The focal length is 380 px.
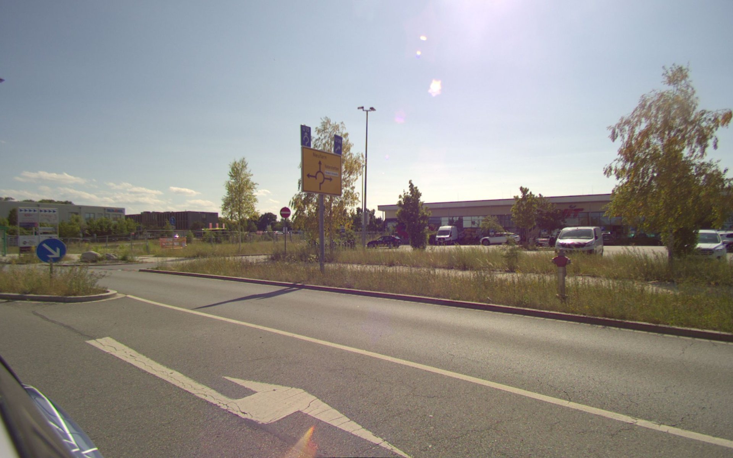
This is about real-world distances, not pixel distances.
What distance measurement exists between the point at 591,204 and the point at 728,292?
53.6 metres

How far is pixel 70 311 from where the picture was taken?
725 cm

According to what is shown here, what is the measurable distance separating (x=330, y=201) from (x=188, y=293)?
482 inches

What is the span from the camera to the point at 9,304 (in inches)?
313

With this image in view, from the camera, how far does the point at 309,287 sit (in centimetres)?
1035

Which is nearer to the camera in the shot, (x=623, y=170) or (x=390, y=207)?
(x=623, y=170)

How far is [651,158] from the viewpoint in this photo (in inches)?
458

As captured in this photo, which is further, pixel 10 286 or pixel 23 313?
pixel 10 286

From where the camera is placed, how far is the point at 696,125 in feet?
37.3

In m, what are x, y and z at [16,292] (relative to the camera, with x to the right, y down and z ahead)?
(-7.84, 1.43, 8.68)

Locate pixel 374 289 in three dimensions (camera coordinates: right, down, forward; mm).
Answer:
(340, 1491, 9486)

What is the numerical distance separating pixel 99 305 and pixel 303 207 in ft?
46.9

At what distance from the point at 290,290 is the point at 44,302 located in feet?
17.8

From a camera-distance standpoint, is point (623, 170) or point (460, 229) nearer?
point (623, 170)

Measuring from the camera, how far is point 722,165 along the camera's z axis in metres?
11.5

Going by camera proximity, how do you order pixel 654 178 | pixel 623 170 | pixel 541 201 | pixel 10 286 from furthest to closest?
pixel 541 201
pixel 623 170
pixel 654 178
pixel 10 286

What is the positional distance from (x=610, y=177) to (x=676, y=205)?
2.01 metres

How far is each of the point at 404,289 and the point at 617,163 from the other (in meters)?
9.29

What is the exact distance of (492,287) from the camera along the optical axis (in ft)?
30.1

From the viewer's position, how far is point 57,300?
8.21 metres

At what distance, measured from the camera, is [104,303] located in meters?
7.95

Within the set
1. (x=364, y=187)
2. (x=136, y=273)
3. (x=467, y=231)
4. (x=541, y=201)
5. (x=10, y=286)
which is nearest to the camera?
(x=10, y=286)

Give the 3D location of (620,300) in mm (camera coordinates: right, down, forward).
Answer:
(4467, 1213, 6537)
